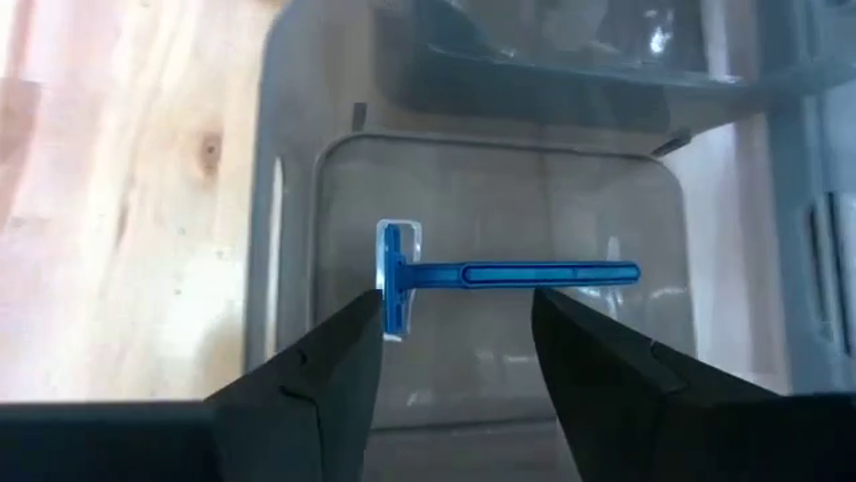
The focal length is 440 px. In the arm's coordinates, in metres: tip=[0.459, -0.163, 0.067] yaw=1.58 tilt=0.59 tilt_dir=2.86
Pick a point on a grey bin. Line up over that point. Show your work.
Grey bin: pixel (288, 269)
Where the gripper would land: (418, 318)
Gap right in the picture ≈ -0.052 m
Gap up in the picture ≈ 0.017 m
Picture right, in the arm's axes = (cos(yaw), sin(yaw)) = (cos(1.58), sin(1.58)) = (-0.009, 1.000)
Picture up, in the arm's axes = (-sin(yaw), cos(yaw)) = (-1.000, -0.009)
Move = gap right * picture right + gap up * picture up = -0.052 * (-0.009, 1.000) + 0.017 * (-1.000, -0.009) = (-0.017, -0.052) m
New position = tip + move = (0.459, -0.163) + (-0.017, -0.052) = (0.442, -0.215) m
Length of the move = sqrt((-0.017)^2 + (-0.052)^2) = 0.055 m
Lined up already (within 0.02 m)? 0.055 >= 0.02, so no
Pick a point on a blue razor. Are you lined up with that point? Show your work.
Blue razor: pixel (502, 273)
Where the gripper would land: (418, 318)
Gap right in the picture ≈ 0.029 m
Gap up in the picture ≈ 0.017 m
Picture right, in the arm's axes = (cos(yaw), sin(yaw)) = (cos(1.58), sin(1.58)) = (-0.009, 1.000)
Picture up, in the arm's axes = (-sin(yaw), cos(yaw)) = (-1.000, -0.009)
Move = gap right * picture right + gap up * picture up = 0.029 * (-0.009, 1.000) + 0.017 * (-1.000, -0.009) = (-0.017, 0.029) m
New position = tip + move = (0.459, -0.163) + (-0.017, 0.029) = (0.442, -0.134) m
Length of the move = sqrt((-0.017)^2 + 0.029^2) = 0.034 m
Lined up (within 0.02 m)? 0.034 >= 0.02, so no
